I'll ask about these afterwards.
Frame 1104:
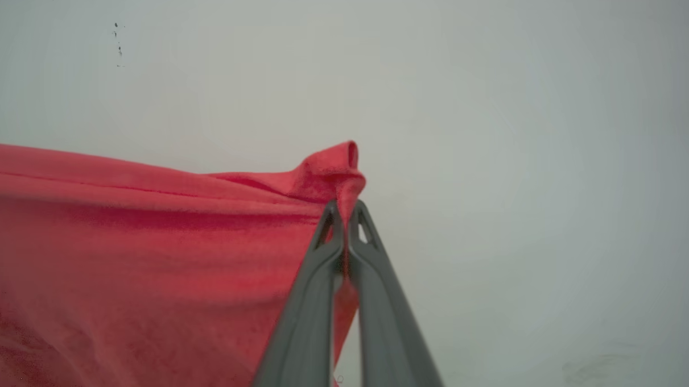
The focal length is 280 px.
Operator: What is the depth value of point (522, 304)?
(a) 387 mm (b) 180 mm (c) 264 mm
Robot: a
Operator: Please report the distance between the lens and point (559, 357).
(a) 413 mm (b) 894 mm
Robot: a
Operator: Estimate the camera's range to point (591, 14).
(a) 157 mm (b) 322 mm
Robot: b
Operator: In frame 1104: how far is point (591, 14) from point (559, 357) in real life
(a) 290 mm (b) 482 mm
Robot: b
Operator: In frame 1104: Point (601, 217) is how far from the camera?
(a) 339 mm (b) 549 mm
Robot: a
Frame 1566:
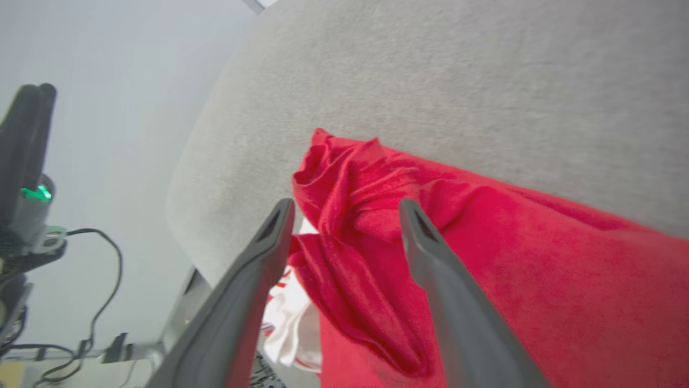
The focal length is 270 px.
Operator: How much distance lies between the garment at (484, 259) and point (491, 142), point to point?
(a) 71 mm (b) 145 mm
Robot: a
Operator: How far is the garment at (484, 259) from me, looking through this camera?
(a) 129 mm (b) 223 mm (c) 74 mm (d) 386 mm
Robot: a
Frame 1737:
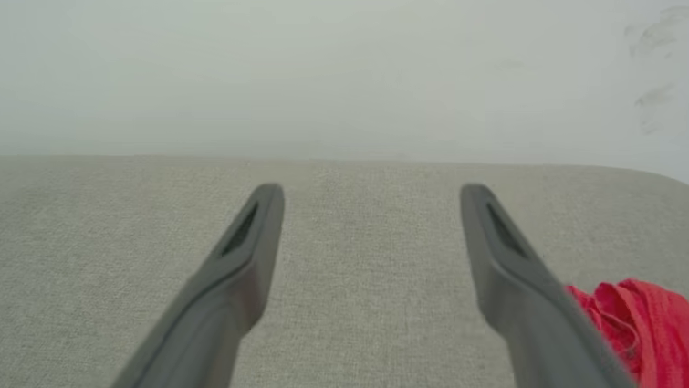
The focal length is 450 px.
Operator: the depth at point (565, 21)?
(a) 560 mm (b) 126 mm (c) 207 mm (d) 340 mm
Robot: a
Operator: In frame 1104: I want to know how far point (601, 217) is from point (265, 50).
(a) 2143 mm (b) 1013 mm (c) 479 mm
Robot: c
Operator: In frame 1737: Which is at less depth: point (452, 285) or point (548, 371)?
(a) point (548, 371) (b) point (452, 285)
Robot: a
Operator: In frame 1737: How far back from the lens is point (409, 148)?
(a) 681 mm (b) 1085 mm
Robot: a
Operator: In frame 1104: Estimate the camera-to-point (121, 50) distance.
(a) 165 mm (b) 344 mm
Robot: b
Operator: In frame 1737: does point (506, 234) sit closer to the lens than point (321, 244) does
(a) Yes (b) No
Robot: a
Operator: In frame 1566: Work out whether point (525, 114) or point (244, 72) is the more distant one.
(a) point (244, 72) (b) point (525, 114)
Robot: a
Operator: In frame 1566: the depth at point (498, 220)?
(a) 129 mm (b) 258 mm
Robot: a
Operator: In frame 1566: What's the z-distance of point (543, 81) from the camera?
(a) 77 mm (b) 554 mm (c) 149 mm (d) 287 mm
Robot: c
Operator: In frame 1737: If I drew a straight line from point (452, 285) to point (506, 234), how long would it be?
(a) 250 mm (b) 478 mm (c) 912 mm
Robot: a
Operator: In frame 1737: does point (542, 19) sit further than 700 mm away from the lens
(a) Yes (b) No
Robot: b
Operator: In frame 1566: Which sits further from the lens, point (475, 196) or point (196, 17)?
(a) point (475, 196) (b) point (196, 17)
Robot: b
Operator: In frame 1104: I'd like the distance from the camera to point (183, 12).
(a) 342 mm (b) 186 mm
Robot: a
